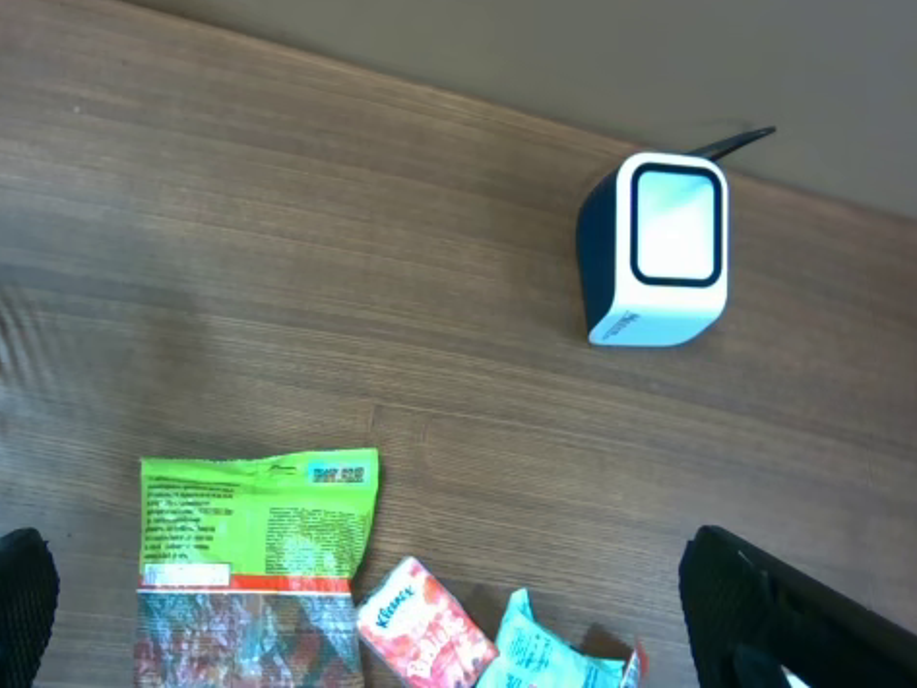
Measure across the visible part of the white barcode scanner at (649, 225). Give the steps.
True size ≈ 10.5 cm
Edge pixels: (581, 206), (727, 247)
Size in pixels = √((727 - 581)² + (247 - 206)²) = 152 px
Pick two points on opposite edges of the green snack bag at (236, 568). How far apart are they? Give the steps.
True size ≈ 12.1 cm
Edge pixels: (140, 568), (355, 568)
Size in pixels = 355 - 140 = 215 px
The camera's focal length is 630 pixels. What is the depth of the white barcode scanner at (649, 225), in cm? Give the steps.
Depth = focal length × true size / size in pixels = 630 × 10.5 / 152 = 43.5 cm
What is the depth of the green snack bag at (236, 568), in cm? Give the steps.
Depth = focal length × true size / size in pixels = 630 × 12.1 / 215 = 35.5 cm
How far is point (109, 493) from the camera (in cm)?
37.9
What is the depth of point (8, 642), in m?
0.09
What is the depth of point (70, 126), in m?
0.46
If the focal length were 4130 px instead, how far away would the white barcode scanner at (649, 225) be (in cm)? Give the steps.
Depth = focal length × true size / size in pixels = 4130 × 10.5 / 152 = 285.3 cm
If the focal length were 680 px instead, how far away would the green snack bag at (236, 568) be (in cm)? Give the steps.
Depth = focal length × true size / size in pixels = 680 × 12.1 / 215 = 38.3 cm
